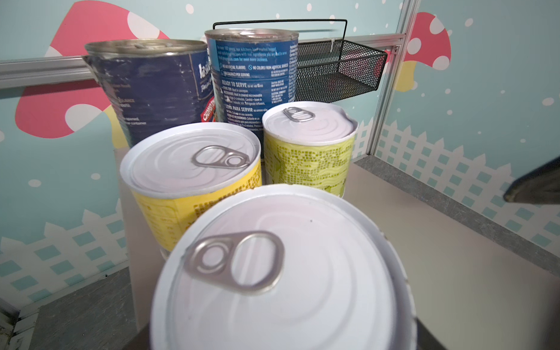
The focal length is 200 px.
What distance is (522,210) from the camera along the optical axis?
1.901ft

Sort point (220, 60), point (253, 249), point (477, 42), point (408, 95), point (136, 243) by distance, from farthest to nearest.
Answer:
point (408, 95)
point (477, 42)
point (220, 60)
point (136, 243)
point (253, 249)

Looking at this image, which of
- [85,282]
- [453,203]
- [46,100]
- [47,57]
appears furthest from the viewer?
[453,203]

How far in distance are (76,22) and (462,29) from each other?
0.91m

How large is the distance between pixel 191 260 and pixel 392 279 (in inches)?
2.49

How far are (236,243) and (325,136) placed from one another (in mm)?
97

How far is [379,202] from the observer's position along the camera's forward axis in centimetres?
17.4

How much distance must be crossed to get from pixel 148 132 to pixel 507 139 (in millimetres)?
855

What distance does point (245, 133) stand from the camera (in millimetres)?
139

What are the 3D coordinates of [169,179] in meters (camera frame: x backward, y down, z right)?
(-0.101, 0.002, -0.055)

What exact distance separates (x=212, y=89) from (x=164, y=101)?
5.4 cm

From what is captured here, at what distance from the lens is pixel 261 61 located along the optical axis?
0.533 feet

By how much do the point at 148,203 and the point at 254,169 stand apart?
0.05 m

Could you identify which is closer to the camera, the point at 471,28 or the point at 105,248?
the point at 105,248

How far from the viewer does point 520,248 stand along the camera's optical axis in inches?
21.21

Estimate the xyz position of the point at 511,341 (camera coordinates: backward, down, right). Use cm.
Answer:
(-9.8, 7.7, 11.4)

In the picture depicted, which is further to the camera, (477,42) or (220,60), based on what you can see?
(477,42)

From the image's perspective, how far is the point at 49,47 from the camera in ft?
1.03

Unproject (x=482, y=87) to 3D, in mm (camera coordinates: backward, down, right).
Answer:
(-567, -240, 592)

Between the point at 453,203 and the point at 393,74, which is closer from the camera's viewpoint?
the point at 453,203

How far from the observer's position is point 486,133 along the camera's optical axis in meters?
0.59

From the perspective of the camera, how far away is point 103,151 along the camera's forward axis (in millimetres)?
413

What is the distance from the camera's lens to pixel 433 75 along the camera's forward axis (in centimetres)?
66.0
